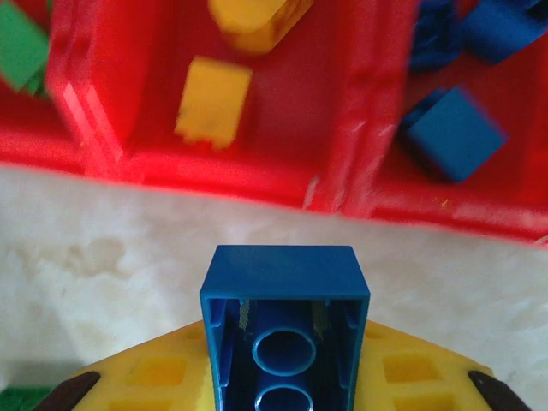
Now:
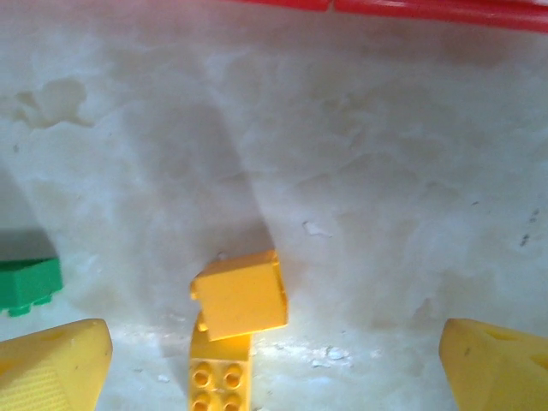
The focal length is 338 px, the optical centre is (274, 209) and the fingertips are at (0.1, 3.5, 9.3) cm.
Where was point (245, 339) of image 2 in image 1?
out of view
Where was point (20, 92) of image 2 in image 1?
[69, 246]
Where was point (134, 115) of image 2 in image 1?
[165, 270]
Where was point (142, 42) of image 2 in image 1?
[174, 212]
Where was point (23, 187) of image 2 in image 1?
[67, 326]
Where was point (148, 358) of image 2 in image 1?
out of view
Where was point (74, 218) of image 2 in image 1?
[109, 354]
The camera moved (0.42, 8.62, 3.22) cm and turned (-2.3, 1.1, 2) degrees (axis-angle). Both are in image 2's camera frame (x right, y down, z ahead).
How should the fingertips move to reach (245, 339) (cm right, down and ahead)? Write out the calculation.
Match in image 1: out of view, so can't triangulate
Estimated depth ~ 17.8 cm
Right of the camera = (x - centre x) * depth / focal length = (245 - 274) * 17.8 / 338 = -1.5 cm
Down from the camera = (y - centre y) * depth / focal length = (339 - 209) * 17.8 / 338 = 6.8 cm
From the fingertips = (right, down, depth) - fingertips = (-1.5, 6.8, 17.8) - (0.1, 3.5, 9.3) = (-1.6, 3.3, 8.5) cm
If I closed now, would that point be between the fingertips? no
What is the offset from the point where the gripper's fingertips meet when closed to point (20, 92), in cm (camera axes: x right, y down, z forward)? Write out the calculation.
Match in image 1: (69, 246)
Lens distortion: small
With the camera's turn undone = (69, 246) rotated by (2.3, -1.1, -2) degrees = (62, 240)
Parallax in y = 240 - 92 = 148 px
Pixels from centre = 240 - 209 = 31 px
Depth = (focal length * move down - pixels from centre * move ahead) / parallax = (338 * 8.62 - 31 * 3.22) / 148 = (2913.56 - 99.82) / 148 = 2813.74 / 148 = 19.0 cm
Right of the camera ~ -14.5 cm
Down from the camera ~ -6.7 cm
From the fingertips = (right, down, depth) - fingertips = (-14.5, -6.7, 19.0) - (0.1, 3.5, 9.3) = (-14.6, -10.2, 9.7) cm
If I closed now, would that point be between the fingertips? no
